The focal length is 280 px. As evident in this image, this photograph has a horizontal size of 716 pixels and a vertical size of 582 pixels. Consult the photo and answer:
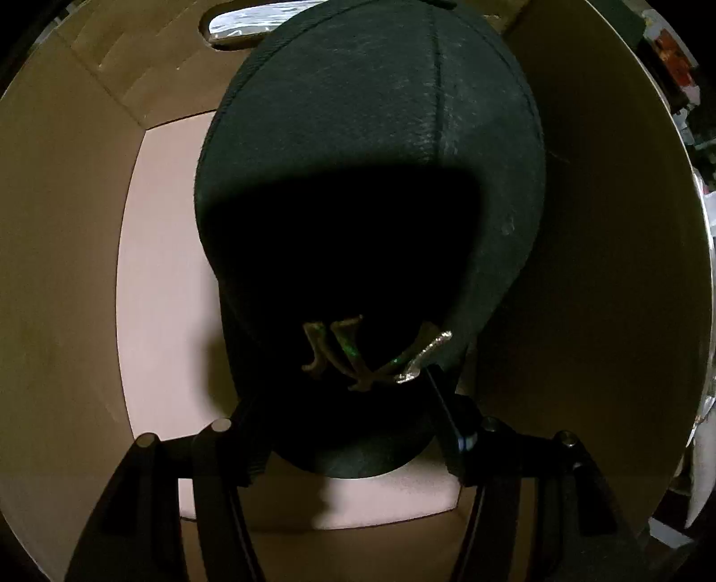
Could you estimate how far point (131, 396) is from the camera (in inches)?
6.24

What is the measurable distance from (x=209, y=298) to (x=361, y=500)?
192 millimetres

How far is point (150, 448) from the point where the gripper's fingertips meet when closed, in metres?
0.10

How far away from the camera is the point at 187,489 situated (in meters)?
0.16

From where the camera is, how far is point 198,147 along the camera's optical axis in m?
0.17

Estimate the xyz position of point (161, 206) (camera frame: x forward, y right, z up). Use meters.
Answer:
(0.163, -0.150, 0.072)

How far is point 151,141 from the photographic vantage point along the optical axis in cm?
15.9

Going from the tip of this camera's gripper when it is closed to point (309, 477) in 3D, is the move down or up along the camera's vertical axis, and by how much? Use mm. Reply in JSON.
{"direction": "down", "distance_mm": 99}

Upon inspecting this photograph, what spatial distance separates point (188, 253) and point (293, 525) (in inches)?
9.21

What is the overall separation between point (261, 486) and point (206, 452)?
15.6cm

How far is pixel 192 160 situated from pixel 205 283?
99 mm

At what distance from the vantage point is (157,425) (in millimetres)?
161

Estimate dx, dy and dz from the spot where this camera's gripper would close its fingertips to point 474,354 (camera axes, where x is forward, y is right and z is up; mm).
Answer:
(59, 87, -6)

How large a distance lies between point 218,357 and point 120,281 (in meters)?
0.11

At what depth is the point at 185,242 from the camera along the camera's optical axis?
0.546 ft

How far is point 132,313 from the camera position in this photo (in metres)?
0.16

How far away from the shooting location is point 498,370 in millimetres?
172

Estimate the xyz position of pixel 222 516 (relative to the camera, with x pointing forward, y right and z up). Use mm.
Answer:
(42, -30, -48)

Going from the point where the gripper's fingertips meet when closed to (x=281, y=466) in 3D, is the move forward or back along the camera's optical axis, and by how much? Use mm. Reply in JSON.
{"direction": "forward", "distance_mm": 43}

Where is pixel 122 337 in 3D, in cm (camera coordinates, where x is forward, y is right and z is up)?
(15.8, -18.6, -2.9)

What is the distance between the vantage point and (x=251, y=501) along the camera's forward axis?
0.559 ft

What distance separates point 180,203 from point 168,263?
0.150 ft
